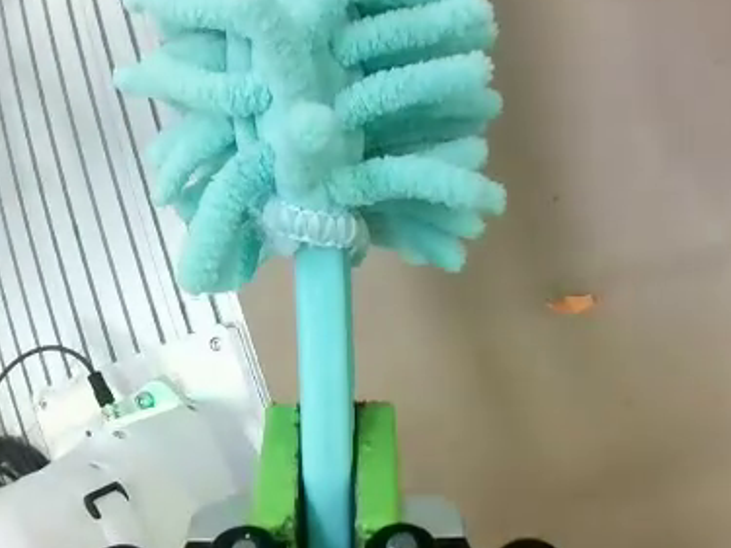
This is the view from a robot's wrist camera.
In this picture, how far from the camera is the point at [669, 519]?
31.3 centimetres.

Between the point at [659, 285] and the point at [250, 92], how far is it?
25.7 centimetres.

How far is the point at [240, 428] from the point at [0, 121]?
40.0 centimetres.

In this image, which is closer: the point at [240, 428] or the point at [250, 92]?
The point at [250, 92].

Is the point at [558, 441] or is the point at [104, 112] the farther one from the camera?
The point at [104, 112].

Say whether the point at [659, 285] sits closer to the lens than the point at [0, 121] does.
Yep.

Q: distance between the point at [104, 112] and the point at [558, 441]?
47.7 centimetres.

